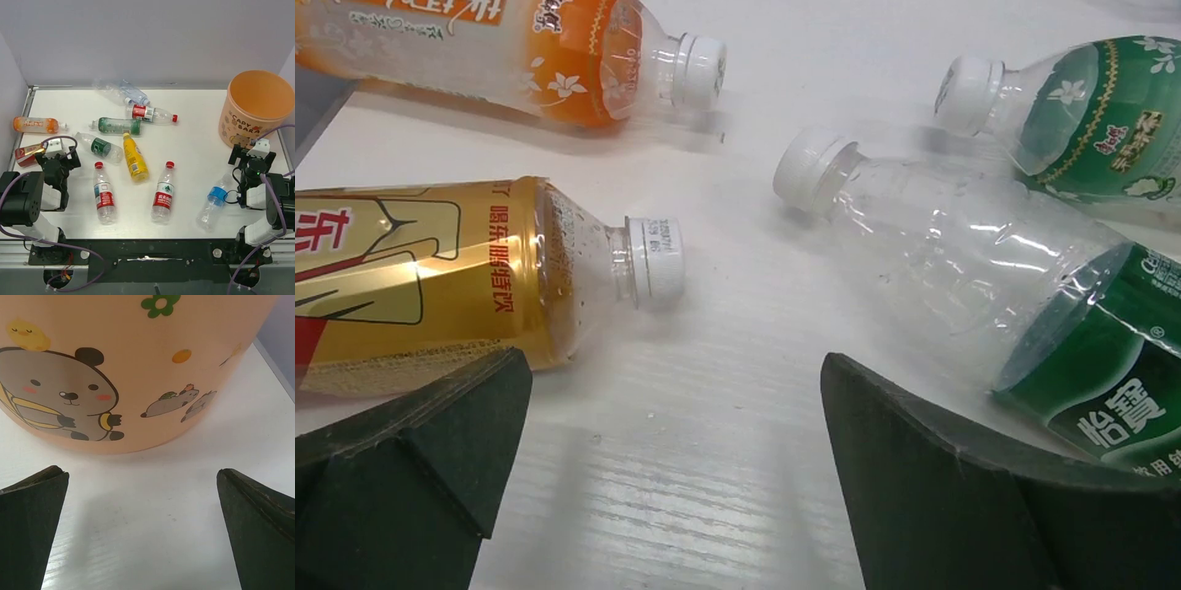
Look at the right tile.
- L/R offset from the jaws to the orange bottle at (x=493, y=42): 0.078 meters to the left
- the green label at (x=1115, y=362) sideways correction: 0.124 meters to the right
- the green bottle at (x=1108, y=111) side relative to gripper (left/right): right
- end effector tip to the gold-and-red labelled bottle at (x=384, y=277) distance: 0.085 meters
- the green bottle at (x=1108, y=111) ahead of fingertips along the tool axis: 0.097 meters
